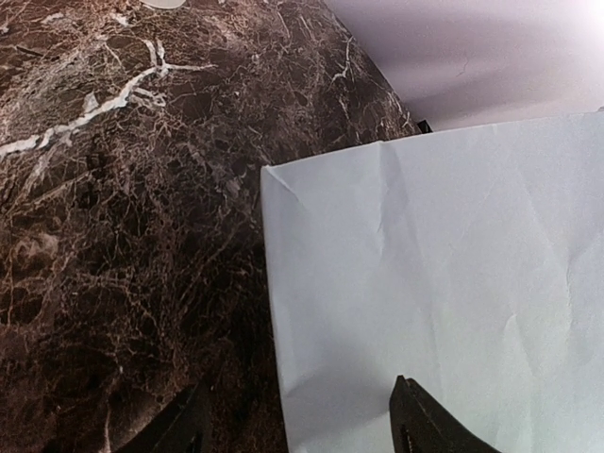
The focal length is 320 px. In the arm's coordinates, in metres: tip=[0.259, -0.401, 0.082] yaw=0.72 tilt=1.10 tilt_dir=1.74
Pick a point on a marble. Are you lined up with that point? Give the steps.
Marble: pixel (145, 115)
Where the gripper would land if lowered straight down: (199, 388)
Gap right in the image ≈ -0.053 m
Gap up in the image ≈ 0.133 m
Image right, in the arm's axes = (cos(yaw), sin(yaw)) = (cos(0.72), sin(0.72)) = (0.752, 0.659)
Image up, in the arm's axes = (-sin(yaw), cos(yaw)) = (-0.659, 0.752)
Move = gap right × image right + gap up × image up = -0.053 × (0.752, 0.659) + 0.133 × (-0.659, 0.752) = (-0.128, 0.065) m
Target = tip + move = (0.259, -0.401) + (-0.128, 0.065) = (0.131, -0.336) m
Length of the move = √((-0.128)² + 0.065²) = 0.144 m
Lined up (within 0.02 m)? 0.144 ≥ 0.02, so no
